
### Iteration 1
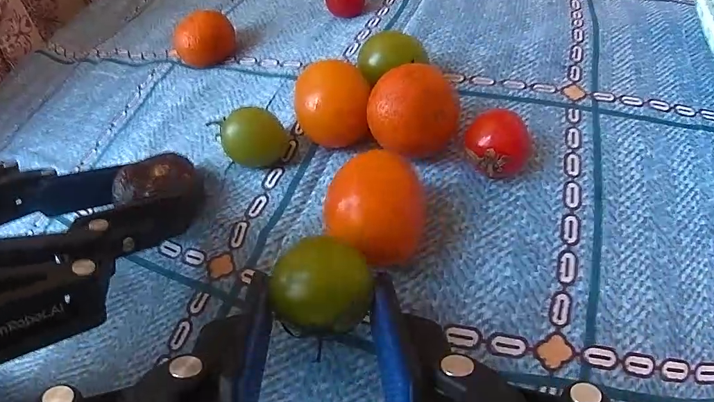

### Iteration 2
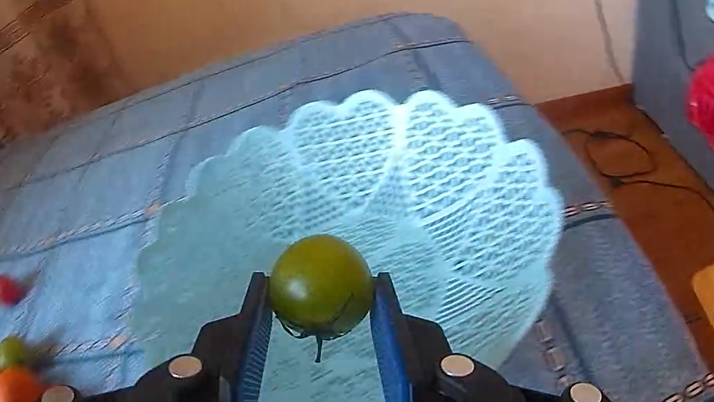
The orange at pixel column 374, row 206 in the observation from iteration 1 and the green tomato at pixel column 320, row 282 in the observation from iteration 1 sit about 4cm from each other.
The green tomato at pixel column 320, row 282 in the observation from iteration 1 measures 3cm across.
